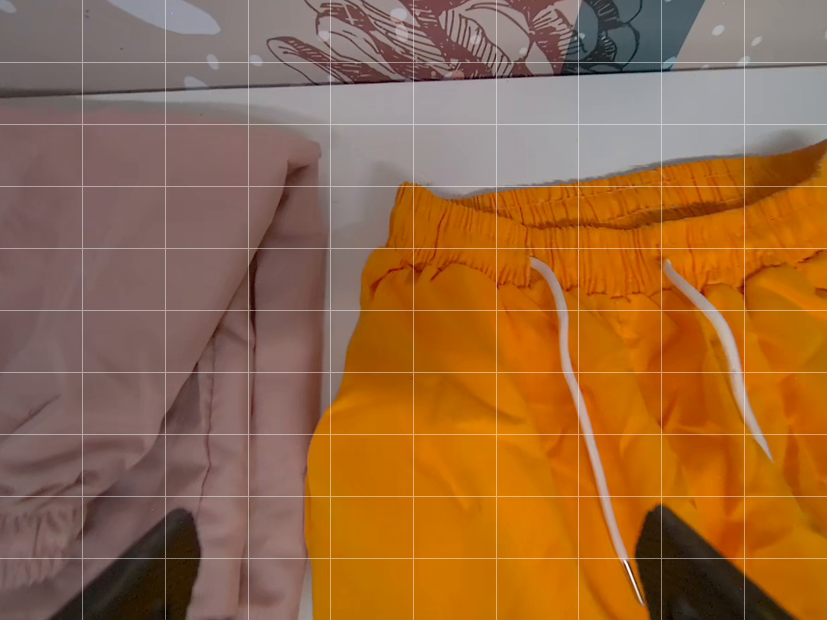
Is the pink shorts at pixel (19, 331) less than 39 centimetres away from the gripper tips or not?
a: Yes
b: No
a
